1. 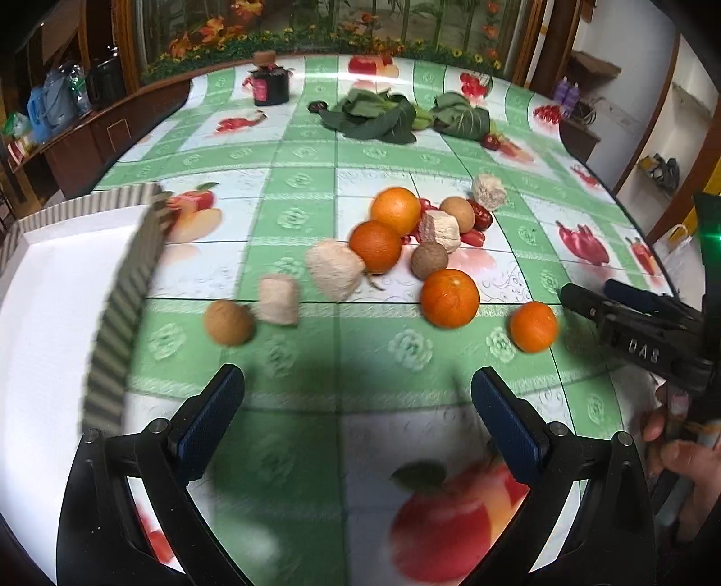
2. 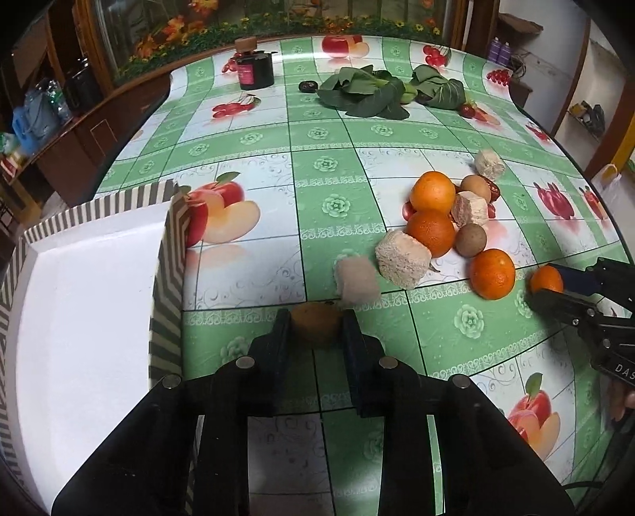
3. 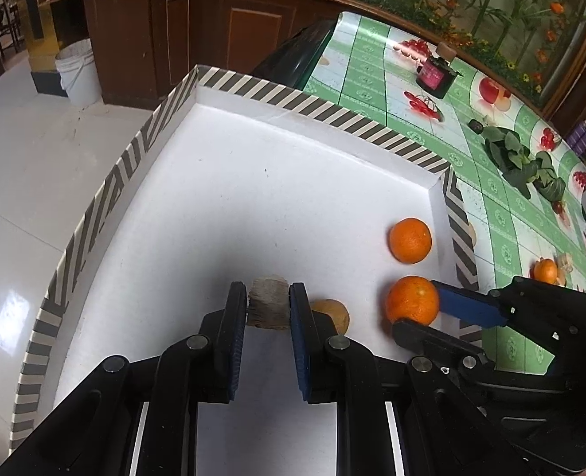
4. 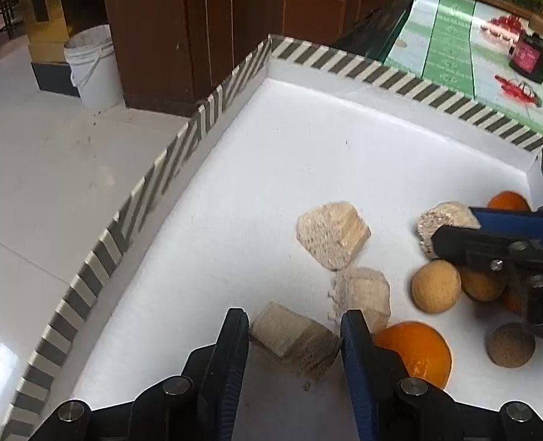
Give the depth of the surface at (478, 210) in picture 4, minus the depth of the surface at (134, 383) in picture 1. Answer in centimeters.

4.9

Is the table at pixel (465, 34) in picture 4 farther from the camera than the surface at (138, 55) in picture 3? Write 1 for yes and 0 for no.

0

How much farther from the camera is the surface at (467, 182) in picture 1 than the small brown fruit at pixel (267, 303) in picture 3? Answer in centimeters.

12.3

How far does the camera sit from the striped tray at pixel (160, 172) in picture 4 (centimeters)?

14.5

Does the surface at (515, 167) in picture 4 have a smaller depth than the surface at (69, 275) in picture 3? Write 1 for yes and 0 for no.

0

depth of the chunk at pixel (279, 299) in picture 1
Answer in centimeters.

12.5

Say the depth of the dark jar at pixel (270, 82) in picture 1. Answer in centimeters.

30.0

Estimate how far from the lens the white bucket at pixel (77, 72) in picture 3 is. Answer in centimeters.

93.9

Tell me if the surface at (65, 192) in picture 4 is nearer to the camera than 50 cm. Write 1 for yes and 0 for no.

0

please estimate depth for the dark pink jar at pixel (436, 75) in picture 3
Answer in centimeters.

33.3

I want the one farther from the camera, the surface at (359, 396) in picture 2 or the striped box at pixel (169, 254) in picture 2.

striped box at pixel (169, 254) in picture 2

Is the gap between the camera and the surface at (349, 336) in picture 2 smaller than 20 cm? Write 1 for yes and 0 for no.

1

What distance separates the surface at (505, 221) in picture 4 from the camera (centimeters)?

14.5

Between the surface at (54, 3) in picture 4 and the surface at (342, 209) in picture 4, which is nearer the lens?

surface at (342, 209) in picture 4

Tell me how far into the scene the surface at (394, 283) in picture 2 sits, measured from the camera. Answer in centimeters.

13.9

